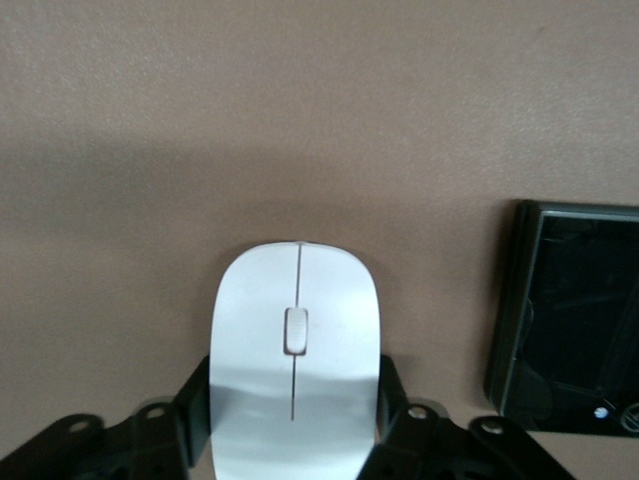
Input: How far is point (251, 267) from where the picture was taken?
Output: 128 millimeters
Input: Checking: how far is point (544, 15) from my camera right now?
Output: 119 millimeters
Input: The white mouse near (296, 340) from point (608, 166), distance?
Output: 120 millimeters
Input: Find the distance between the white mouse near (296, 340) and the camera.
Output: 127 millimeters
